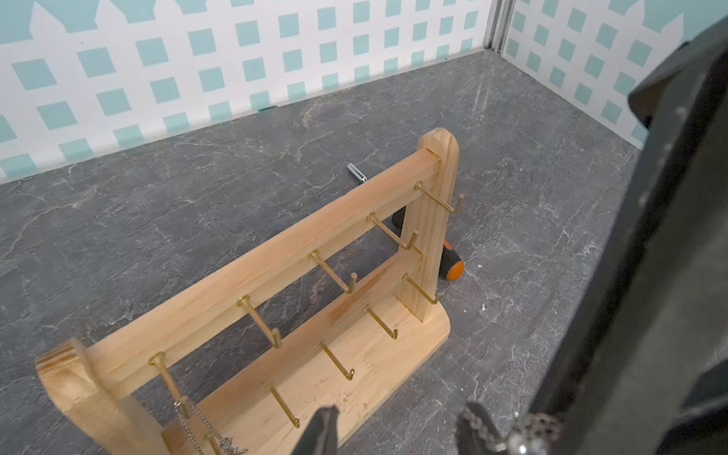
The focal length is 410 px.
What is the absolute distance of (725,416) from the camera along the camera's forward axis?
0.207 feet

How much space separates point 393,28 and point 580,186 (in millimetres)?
395

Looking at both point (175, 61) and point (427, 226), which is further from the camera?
point (175, 61)

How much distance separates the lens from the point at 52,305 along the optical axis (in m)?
0.397

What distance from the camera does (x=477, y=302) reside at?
0.403 meters

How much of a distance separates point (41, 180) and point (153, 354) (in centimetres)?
42.8

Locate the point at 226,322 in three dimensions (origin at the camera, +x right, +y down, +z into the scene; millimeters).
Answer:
(-64, 42, 205)

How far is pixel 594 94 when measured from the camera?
0.674 m

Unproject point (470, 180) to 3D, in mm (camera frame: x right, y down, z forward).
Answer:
(140, -58, 518)

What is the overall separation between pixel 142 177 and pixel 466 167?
0.399 metres

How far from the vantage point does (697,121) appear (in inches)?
2.60

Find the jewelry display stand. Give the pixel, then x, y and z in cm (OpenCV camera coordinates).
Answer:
[287,253], at (-3.6, 1.1, 20.9)

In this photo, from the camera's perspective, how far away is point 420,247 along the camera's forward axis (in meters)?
0.318

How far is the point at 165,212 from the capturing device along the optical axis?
0.471m

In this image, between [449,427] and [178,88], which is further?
[178,88]

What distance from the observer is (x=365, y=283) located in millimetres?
305

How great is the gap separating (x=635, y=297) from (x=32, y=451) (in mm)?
404

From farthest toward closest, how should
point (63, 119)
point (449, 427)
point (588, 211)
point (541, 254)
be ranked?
point (63, 119) > point (588, 211) > point (541, 254) > point (449, 427)
